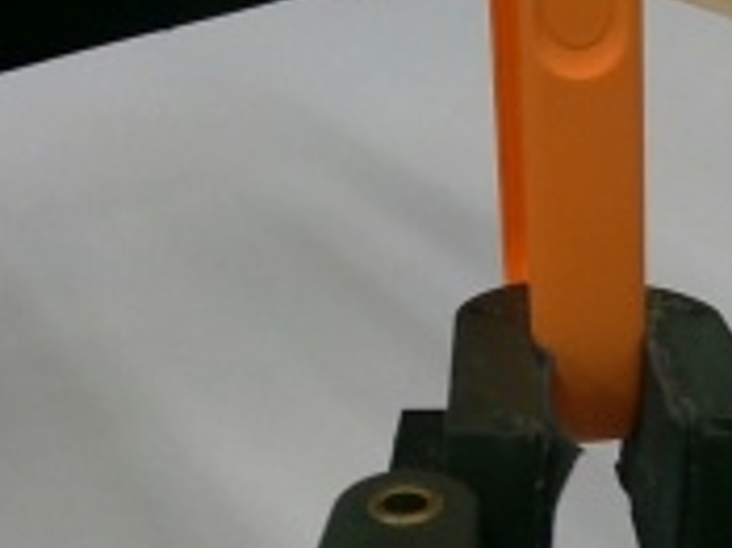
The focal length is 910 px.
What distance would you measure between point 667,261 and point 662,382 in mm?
232

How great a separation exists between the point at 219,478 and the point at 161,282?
0.332 ft

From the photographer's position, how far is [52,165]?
412mm

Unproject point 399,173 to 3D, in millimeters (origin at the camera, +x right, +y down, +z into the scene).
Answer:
(15, -40, 373)

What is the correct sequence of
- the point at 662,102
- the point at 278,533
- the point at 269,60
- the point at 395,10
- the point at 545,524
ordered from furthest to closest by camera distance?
the point at 395,10 → the point at 269,60 → the point at 662,102 → the point at 278,533 → the point at 545,524

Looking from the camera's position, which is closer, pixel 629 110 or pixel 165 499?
pixel 629 110

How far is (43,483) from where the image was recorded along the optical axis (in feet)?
0.840

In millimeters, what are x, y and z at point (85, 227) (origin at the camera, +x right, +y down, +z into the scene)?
(-104, -17, 365)

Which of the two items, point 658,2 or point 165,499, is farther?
point 658,2

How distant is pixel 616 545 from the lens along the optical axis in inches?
8.25

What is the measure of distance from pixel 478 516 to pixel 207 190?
0.322 m

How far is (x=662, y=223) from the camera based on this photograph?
12.65 inches

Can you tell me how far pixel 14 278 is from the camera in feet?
1.126

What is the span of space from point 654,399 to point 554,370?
0.037 feet

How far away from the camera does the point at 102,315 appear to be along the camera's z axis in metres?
0.317

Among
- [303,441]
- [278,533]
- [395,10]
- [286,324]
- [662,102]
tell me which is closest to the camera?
[278,533]

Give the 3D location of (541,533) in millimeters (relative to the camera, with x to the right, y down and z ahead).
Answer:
(15, 22, 75)

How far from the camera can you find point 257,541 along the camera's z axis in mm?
229

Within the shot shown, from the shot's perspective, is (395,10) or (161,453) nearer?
(161,453)

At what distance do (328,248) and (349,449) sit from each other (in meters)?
0.102

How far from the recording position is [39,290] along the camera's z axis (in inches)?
13.17

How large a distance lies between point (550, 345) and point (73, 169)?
0.349 m

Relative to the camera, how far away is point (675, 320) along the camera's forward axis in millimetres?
97
